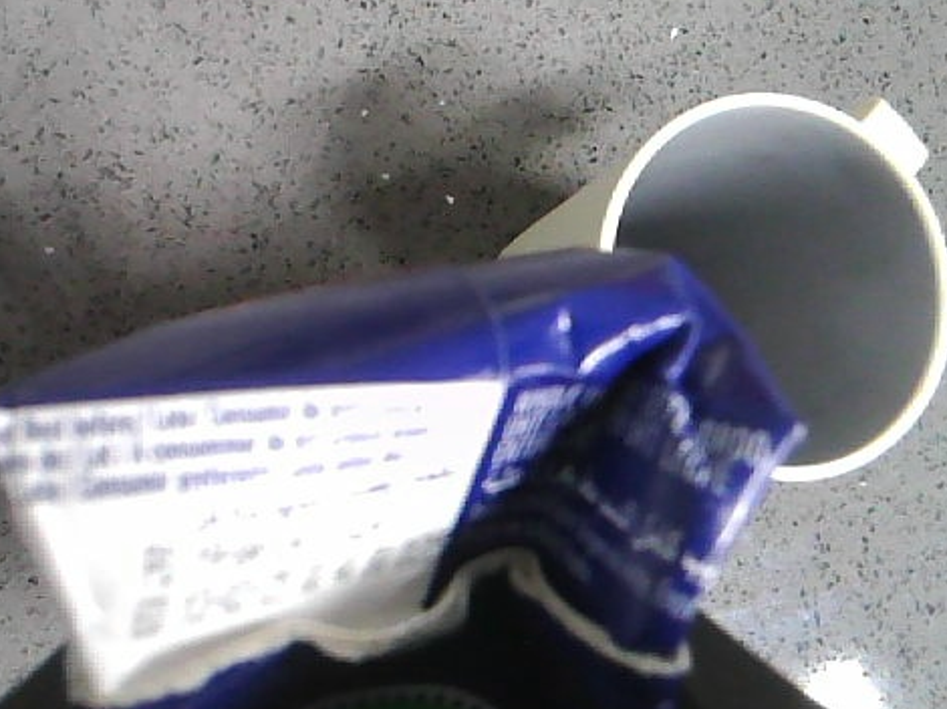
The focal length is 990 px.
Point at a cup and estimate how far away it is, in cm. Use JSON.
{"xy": [788, 200], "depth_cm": 24.1}
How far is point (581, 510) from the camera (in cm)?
7.9
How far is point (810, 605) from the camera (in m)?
0.310
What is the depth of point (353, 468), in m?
0.068
